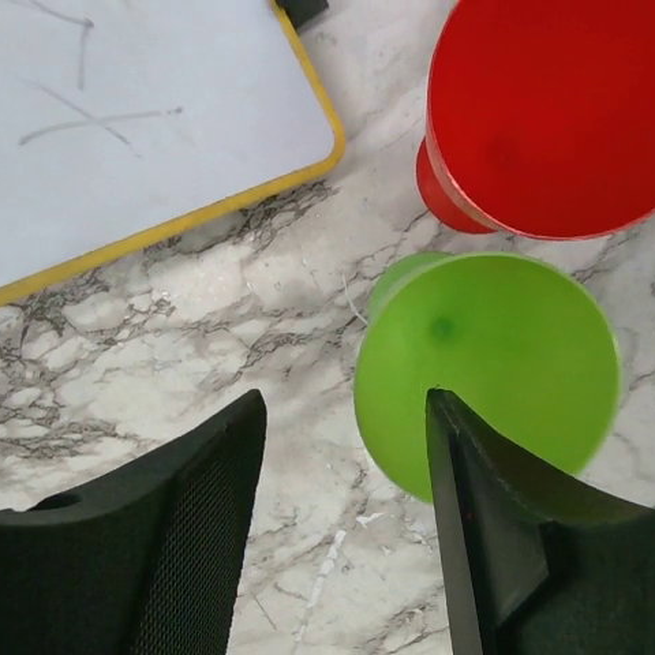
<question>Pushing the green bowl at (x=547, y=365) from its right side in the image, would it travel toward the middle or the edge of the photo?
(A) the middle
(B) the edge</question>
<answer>(A) the middle</answer>
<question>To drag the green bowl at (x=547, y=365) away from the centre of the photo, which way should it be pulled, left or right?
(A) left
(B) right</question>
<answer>(B) right</answer>
